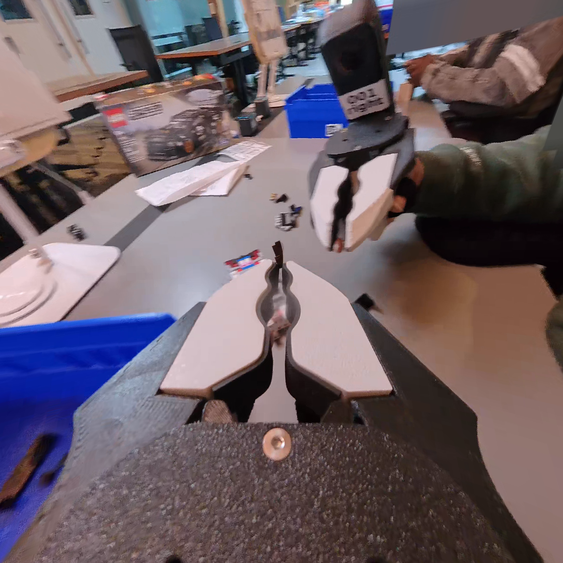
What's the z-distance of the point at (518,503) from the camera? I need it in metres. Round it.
The point at (518,503) is at a depth of 0.16 metres.

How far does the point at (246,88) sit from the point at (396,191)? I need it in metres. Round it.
The Euclidean distance from the point at (396,191) to the point at (246,88) measures 4.57 metres.

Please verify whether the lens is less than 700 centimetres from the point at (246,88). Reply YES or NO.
YES

